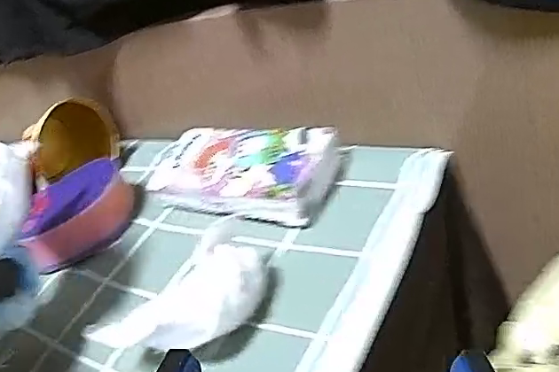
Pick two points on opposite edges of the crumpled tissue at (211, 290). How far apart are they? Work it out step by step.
Physical size ≈ 7.3 cm
Opposite edges: (141, 348), (264, 247)
Size in the image = √((264 - 141)² + (348 - 247)²) = 159 px
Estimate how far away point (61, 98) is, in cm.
44.0
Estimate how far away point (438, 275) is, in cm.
28.4
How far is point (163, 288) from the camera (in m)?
0.280
